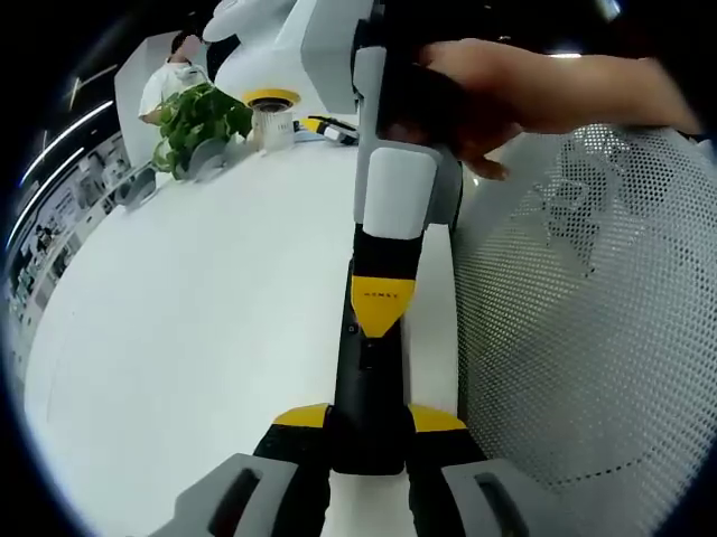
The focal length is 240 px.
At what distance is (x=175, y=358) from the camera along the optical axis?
133 mm

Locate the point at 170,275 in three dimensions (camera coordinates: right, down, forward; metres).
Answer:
(-0.224, -0.014, 0.193)

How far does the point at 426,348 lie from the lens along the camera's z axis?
0.147m

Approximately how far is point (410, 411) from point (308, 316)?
0.099 meters

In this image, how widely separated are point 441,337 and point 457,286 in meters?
0.066

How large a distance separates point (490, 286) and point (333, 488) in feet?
0.554

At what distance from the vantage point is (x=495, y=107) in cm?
6.4

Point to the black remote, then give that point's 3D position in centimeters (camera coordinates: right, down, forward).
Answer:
(369, 386), at (-0.1, 5.0, 11.3)

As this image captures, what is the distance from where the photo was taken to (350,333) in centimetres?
14.3

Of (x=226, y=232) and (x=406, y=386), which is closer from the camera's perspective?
(x=406, y=386)

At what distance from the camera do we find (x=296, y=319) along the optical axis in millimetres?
161

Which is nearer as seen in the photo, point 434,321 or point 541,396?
point 541,396

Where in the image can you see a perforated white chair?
(584, 323)

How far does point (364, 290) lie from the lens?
9.6cm

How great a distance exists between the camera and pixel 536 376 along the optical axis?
0.335 ft

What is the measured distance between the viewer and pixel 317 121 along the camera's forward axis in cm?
38.6

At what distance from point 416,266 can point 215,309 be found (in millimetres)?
167

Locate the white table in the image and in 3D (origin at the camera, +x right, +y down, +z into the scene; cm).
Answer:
(191, 336), at (-14.6, 3.9, 14.8)

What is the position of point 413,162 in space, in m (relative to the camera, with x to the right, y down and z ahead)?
(0.012, -0.036, 0.060)
